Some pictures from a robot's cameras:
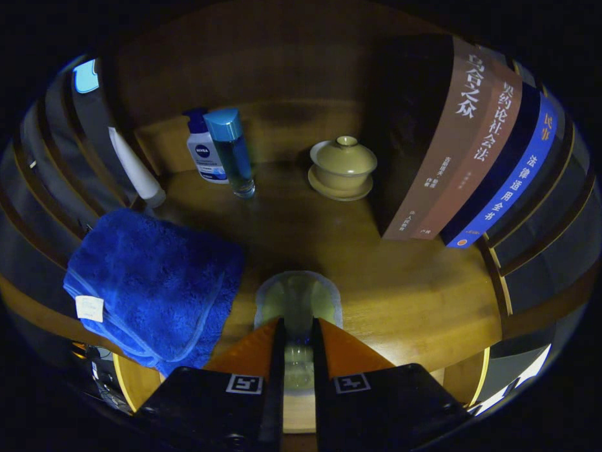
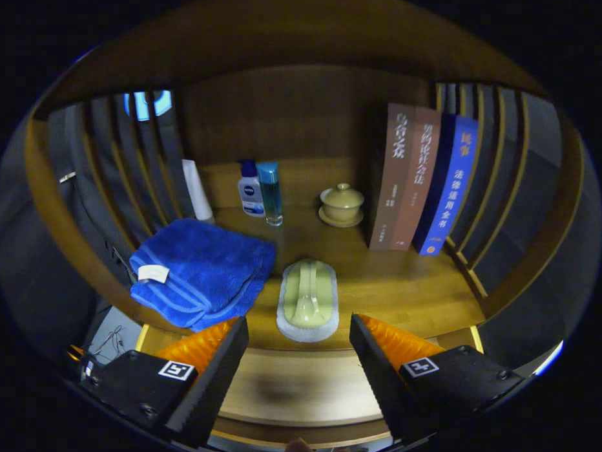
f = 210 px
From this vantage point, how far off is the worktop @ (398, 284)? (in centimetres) approx. 27.5 cm
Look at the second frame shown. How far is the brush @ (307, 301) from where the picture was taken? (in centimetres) approx. 20.8 cm
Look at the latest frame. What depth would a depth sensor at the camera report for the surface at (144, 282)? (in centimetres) approx. 22.6 cm
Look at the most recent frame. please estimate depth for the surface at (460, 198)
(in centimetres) approx. 24.1 cm
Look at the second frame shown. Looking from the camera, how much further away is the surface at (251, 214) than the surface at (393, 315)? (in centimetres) approx. 21.2 cm
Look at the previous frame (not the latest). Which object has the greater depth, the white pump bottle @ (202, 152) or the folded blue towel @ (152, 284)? the white pump bottle
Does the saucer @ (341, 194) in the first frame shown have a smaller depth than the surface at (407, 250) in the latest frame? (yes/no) yes
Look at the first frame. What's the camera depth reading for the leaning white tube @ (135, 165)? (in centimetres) approx. 20.4 cm
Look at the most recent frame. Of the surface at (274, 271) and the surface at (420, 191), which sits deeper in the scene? the surface at (274, 271)
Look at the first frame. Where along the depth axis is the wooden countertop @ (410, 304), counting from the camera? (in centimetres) approx. 18.5 cm
